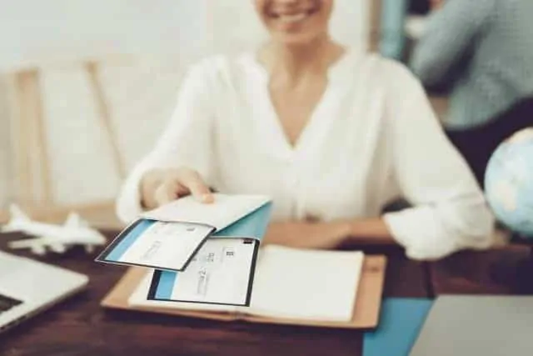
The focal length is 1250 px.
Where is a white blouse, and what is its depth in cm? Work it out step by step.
Location: (327, 153)
Edge pixels: (174, 117), (477, 187)
Size in pixels = sqrt((477 - 174)**2 + (187 - 117)**2) = 311 px
Actual size ~ 51.3 cm
Distance from the camera = focal length * actual size / size in pixels = 1250 * 51.3 / 311 = 206.2 cm
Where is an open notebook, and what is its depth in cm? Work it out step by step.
Location: (286, 287)
Edge pixels: (128, 300), (360, 278)
Size in pixels = sqrt((360 - 128)**2 + (300 - 278)**2) = 233 px
Actual size ~ 32.6 cm
Distance from the camera = focal length * actual size / size in pixels = 1250 * 32.6 / 233 = 174.9 cm
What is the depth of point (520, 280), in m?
1.793
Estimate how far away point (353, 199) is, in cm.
206.5
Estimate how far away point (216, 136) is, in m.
2.104
